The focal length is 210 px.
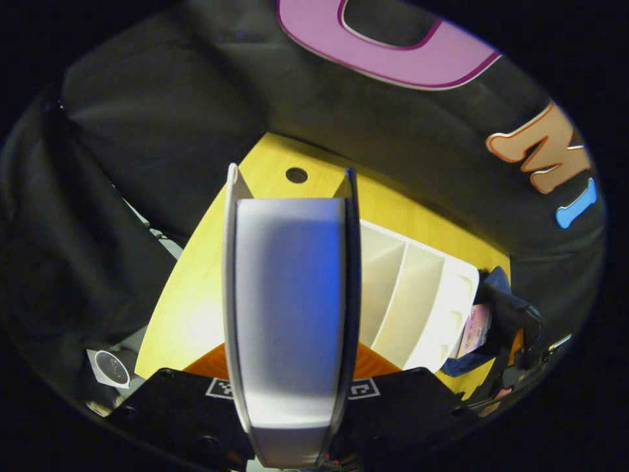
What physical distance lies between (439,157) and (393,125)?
0.12m

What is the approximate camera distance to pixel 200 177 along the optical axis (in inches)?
21.01

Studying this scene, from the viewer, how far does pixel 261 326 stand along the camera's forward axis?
0.07m

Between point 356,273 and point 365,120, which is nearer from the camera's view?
point 356,273

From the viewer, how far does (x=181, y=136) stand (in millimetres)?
367

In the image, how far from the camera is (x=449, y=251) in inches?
21.31

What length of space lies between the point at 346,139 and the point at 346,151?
1.62 inches

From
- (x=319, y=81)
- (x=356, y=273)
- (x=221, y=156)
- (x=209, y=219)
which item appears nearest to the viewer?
(x=356, y=273)

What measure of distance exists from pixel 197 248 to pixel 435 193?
56.1 centimetres

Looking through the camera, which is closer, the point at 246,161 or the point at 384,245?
the point at 384,245

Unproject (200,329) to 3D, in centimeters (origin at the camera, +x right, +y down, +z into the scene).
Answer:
(-20.0, 19.2, 30.1)

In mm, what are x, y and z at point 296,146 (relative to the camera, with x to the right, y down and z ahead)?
(-42, -267, 502)

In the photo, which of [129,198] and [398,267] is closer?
[398,267]

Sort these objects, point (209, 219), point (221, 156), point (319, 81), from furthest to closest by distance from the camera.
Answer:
1. point (221, 156)
2. point (209, 219)
3. point (319, 81)

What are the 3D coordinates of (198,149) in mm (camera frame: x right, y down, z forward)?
(-293, -258, 438)

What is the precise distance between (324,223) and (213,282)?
1.097ft

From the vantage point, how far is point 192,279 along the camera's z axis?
0.33 m

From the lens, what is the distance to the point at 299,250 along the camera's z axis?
7.8 centimetres

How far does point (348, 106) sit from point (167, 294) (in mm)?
494

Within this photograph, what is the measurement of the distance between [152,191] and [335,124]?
1.733 feet

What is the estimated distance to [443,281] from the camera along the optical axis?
26.9cm

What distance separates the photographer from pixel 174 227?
0.62 meters

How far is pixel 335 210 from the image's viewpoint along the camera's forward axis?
3.21 inches
